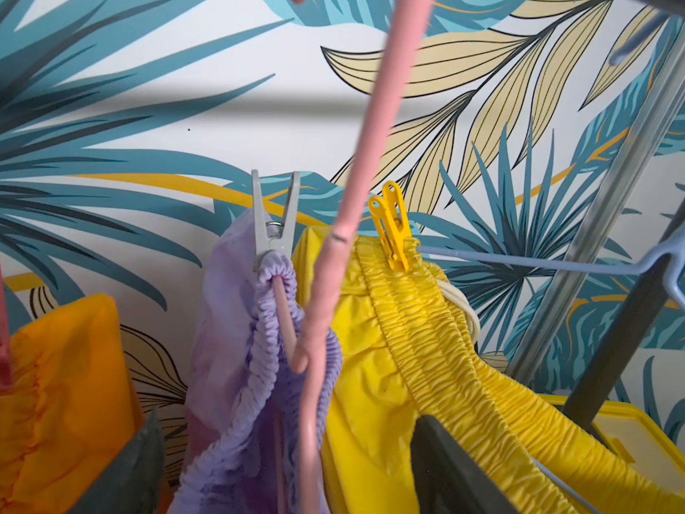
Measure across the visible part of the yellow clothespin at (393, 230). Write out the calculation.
True size ~ 5.6 cm
Opposite edges: (382, 188), (405, 272)
Size in the image = sqrt((405 - 382)**2 + (272 - 188)**2) = 87 px
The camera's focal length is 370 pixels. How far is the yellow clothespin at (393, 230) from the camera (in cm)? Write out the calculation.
Distance from the camera = focal length * true size / size in the image = 370 * 5.6 / 87 = 23.8 cm
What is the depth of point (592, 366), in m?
0.248
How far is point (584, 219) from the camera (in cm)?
65.0
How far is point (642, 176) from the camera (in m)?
0.598
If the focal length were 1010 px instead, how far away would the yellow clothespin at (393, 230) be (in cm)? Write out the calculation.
Distance from the camera = focal length * true size / size in the image = 1010 * 5.6 / 87 = 65.0 cm
